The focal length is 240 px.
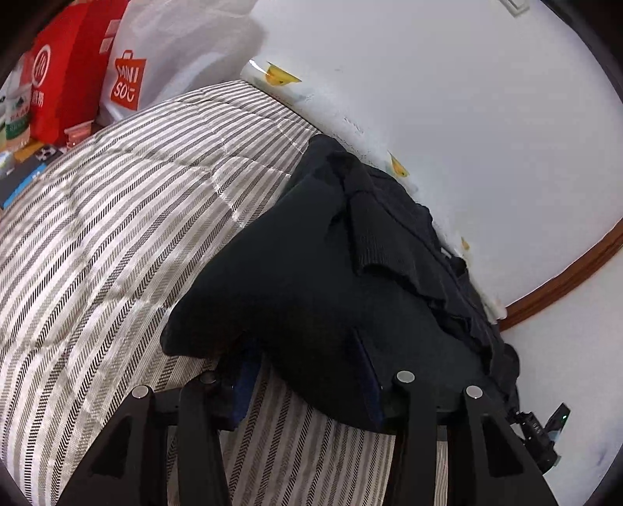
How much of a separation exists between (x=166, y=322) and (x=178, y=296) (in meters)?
0.015

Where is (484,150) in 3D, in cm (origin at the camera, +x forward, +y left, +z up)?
(30.7, -32.2, 21.4)

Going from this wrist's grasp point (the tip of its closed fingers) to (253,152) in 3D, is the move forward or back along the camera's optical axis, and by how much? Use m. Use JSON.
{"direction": "forward", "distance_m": 0.062}

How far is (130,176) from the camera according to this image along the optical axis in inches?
4.32

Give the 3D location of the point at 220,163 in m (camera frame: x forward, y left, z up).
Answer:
(0.162, 0.067, 0.080)

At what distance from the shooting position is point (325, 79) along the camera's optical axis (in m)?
0.287

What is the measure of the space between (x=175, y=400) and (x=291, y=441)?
64 millimetres

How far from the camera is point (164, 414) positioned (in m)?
0.059

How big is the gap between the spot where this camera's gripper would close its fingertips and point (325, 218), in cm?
6.8

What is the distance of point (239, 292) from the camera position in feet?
0.309

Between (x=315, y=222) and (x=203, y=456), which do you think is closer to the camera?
(x=203, y=456)

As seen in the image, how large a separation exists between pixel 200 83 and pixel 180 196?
26.0 centimetres

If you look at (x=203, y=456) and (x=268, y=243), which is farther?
(x=268, y=243)

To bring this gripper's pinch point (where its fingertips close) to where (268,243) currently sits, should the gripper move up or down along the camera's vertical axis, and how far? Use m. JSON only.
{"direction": "up", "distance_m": 0.047}

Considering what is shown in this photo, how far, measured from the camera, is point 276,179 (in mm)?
193

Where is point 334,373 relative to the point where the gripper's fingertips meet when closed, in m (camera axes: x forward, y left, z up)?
(-0.022, -0.013, -0.017)

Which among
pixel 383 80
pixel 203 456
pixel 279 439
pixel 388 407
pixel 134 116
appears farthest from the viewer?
pixel 383 80

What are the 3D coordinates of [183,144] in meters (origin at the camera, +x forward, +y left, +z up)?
(0.147, 0.095, 0.095)

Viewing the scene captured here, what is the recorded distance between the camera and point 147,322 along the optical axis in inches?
3.43

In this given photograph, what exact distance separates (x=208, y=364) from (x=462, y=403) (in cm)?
10.7

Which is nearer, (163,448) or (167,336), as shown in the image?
(163,448)

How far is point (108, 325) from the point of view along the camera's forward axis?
0.074m

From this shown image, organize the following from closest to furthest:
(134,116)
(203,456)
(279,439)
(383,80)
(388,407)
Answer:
(203,456), (388,407), (279,439), (134,116), (383,80)

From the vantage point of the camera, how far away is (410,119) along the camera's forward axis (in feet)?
1.019

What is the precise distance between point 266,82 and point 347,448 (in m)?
0.405

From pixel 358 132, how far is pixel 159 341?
358mm

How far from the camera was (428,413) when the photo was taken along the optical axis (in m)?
0.058
